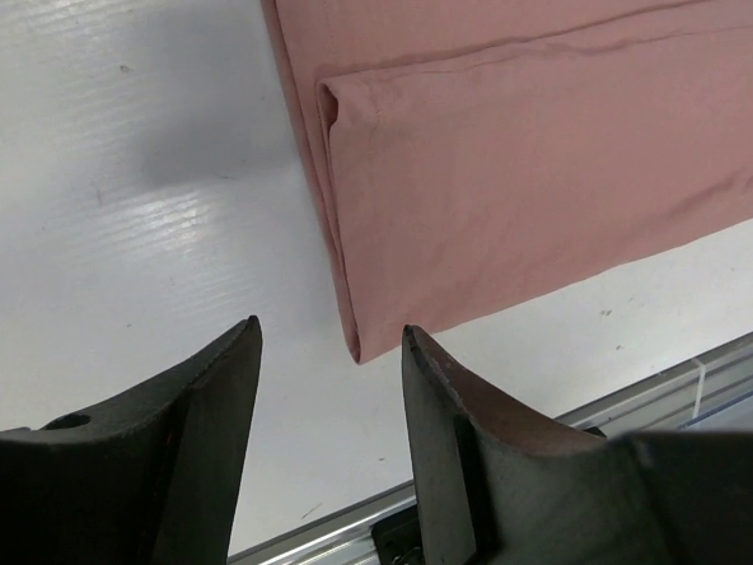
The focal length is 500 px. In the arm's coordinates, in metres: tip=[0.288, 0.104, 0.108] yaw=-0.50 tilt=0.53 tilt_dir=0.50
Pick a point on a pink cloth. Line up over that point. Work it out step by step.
Pink cloth: at (514, 132)
Going straight down, the gripper lands at: (274, 225)
Offset right in the picture ≈ 0.127 m
Offset up in the picture ≈ 0.039 m
Picture right, in the arm's axes = (cos(yaw), sin(yaw)) = (cos(-0.50), sin(-0.50)) = (0.878, -0.479)
Picture up, in the arm's axes = (-sin(yaw), cos(yaw)) = (0.479, 0.878)
Move = offset right × picture right + offset up × picture up = 0.127 × (0.878, -0.479) + 0.039 × (0.479, 0.878) = (0.130, -0.027) m
Goal = tip + move = (0.288, 0.104) + (0.130, -0.027) = (0.418, 0.077) m
Length of the move = √(0.130² + (-0.027)²) = 0.133 m
Lined up already (within 0.02 m)? 0.133 ≥ 0.02, so no
